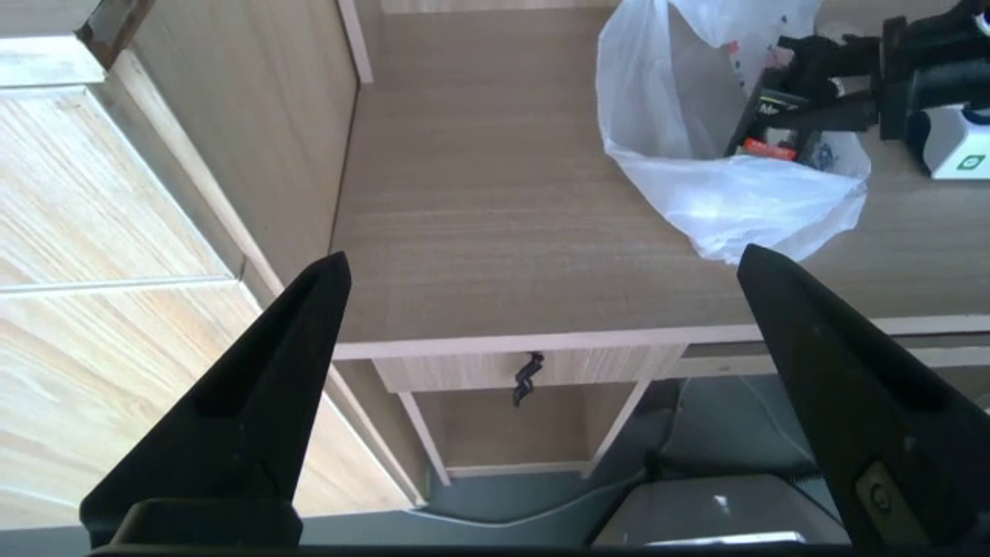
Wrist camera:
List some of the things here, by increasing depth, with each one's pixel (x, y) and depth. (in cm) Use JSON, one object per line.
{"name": "wooden drawer", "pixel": [81, 203], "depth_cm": 24.2}
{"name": "wooden drawer", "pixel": [85, 375], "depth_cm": 39.9}
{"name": "wooden drawer", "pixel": [622, 364], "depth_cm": 50.0}
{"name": "white plastic bag", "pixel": [675, 79], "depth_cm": 55.8}

